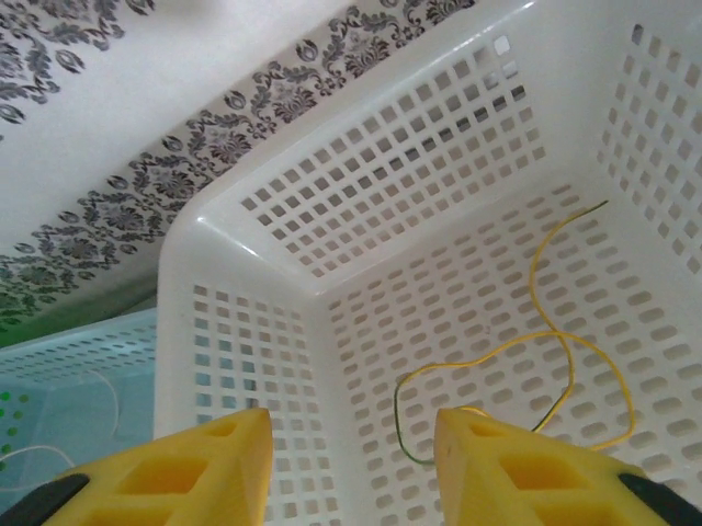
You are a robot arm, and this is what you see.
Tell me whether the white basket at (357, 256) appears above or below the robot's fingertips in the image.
Above.
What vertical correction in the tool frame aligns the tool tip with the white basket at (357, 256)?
0.047 meters down.
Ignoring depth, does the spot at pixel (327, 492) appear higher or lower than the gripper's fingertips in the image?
Lower.
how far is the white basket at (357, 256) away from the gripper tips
0.201 meters.
